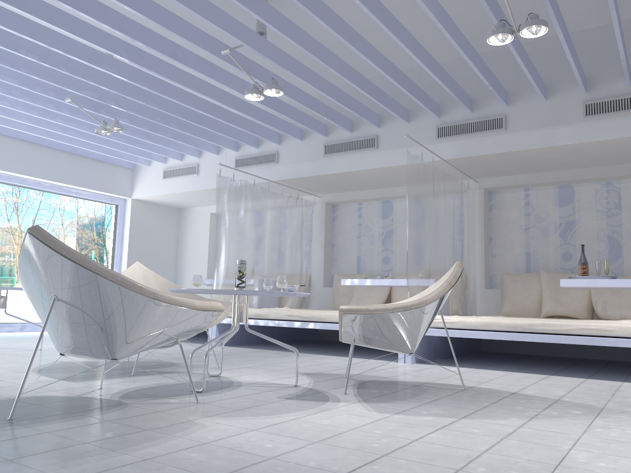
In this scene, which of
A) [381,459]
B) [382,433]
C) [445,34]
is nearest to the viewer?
[381,459]

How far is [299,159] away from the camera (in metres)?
6.71

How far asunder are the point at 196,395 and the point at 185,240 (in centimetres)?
675

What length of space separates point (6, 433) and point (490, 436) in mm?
1723

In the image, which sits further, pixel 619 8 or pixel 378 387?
pixel 619 8

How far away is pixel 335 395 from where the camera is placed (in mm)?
2881

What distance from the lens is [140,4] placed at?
383 cm

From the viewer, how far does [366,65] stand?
5.97 meters

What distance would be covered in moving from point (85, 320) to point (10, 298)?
738 centimetres

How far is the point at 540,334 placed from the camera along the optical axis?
13.4ft

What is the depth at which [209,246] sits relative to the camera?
8.79m

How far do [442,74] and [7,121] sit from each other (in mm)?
5058

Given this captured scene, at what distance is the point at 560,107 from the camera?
510cm

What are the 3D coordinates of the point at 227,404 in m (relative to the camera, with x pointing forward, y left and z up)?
(2.53, 0.41, -0.78)

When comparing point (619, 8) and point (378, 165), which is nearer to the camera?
point (619, 8)

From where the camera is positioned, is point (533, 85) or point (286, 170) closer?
point (533, 85)

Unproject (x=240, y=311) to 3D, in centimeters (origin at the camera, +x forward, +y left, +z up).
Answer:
(317, 44, -43)

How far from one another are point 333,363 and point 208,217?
499cm

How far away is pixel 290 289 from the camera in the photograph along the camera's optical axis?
10.4 ft

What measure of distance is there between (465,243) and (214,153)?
354 centimetres

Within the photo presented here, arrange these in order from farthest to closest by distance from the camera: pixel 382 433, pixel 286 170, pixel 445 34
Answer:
pixel 286 170
pixel 445 34
pixel 382 433

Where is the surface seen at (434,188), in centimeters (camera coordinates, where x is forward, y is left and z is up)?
(531, -116, 46)

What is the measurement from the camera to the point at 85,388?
2840 mm
